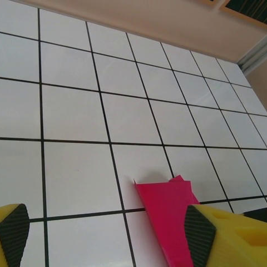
Tell me which way, left or right, the TCP should go for the paper plane seen at (166, 214). Return JSON.
=> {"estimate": "right"}
Robot self-check: advance 3 in in gripper direction; still short of the paper plane seen at (166, 214)? Return JSON.
=> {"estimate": true}
